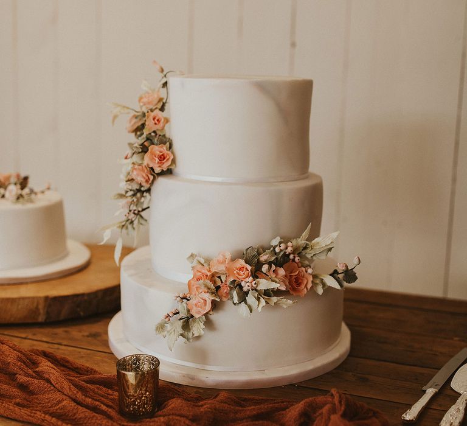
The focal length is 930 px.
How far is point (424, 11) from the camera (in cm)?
135.0
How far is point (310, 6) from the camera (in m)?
1.411
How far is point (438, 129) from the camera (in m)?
1.375
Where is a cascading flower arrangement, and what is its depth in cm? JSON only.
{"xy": [252, 282], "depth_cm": 102.1}
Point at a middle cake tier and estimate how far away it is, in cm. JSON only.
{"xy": [226, 217], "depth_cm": 105.2}
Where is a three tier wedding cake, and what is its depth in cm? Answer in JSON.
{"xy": [223, 227], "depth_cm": 105.5}
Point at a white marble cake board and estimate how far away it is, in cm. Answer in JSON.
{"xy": [234, 377], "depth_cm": 104.6}
